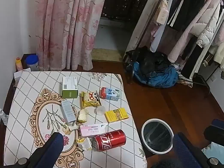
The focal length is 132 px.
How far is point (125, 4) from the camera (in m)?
2.248
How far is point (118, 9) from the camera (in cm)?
233.1
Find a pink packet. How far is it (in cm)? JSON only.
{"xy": [92, 130], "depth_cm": 47.4}
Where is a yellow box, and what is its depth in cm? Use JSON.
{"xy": [116, 115], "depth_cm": 58.2}
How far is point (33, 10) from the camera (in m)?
0.855
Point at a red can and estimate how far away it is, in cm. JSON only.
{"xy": [109, 139], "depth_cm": 44.0}
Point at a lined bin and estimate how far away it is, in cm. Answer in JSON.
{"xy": [157, 138], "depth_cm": 92.1}
